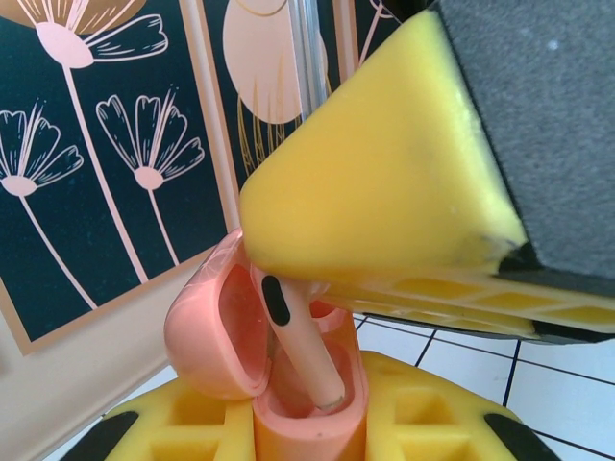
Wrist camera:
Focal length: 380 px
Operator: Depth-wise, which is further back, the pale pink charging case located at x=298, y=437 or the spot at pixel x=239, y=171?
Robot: The spot at pixel x=239, y=171
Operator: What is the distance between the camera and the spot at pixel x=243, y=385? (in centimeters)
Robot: Approx. 6.2 cm
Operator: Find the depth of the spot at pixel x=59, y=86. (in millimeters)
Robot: Approx. 411 mm
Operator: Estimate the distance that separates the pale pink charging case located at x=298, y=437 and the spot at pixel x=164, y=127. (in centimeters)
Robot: Approx. 53.2 cm
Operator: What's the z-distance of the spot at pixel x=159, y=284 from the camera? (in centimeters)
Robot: Approx. 53.9 cm
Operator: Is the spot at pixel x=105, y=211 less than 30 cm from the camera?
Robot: No
